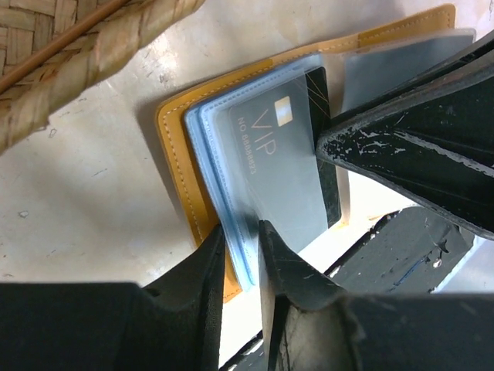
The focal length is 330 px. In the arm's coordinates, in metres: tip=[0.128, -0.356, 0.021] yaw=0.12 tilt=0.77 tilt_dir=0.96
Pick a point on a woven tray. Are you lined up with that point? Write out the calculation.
Woven tray: at (9, 56)
Where the gripper would land if lowered straight down: (242, 228)
Error right in the image ~ -0.075 m
Error up in the image ~ 0.070 m
Image right, in the arm's axes = (cos(yaw), sin(yaw)) = (cos(0.12), sin(0.12)) = (0.993, 0.120)
Image up, in the arm's axes = (-sin(yaw), cos(yaw)) = (-0.120, 0.993)
Move = error right * image right + error up * image up = -0.075 * (0.993, 0.120) + 0.070 * (-0.120, 0.993) = (-0.083, 0.061) m
Goal = tip + move = (0.128, -0.356) + (-0.083, 0.061) = (0.045, -0.295) m
Length of the move = sqrt((-0.083)**2 + 0.061**2) = 0.103 m
Lined up (within 0.02 m)? 0.103 >= 0.02, so no
